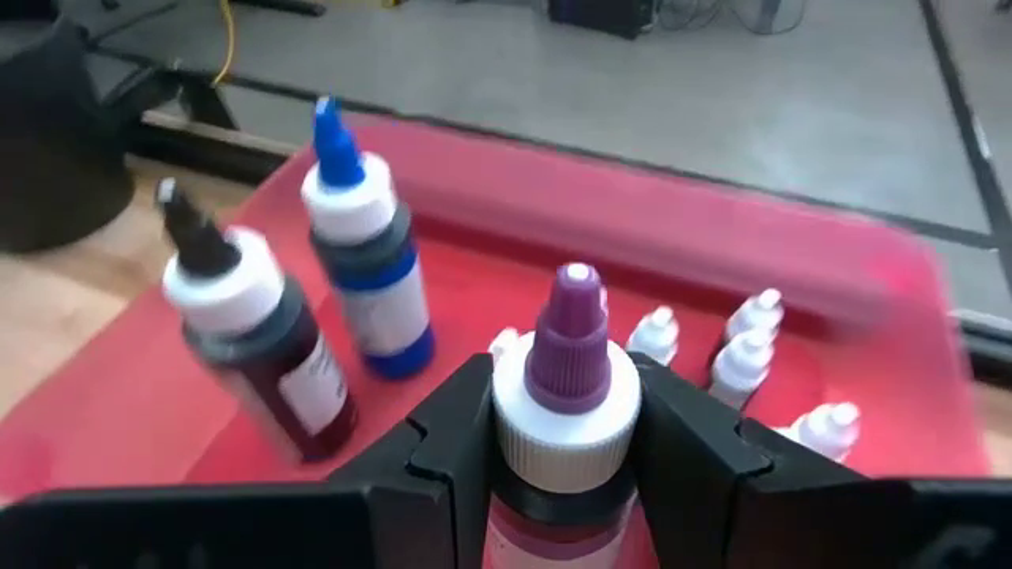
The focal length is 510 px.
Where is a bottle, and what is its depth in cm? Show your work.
Position in the image: (250, 331)
Opposite edges: (196, 354), (294, 282)
Apparent size = sqrt((294 - 196)**2 + (354 - 282)**2) = 122 px
Real size ~ 3.3 cm
Depth = focal length * real size / apparent size = 510 * 3.3 / 122 = 13.8 cm
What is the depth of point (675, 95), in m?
2.00
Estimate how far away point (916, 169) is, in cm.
168.0
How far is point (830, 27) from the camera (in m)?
2.42
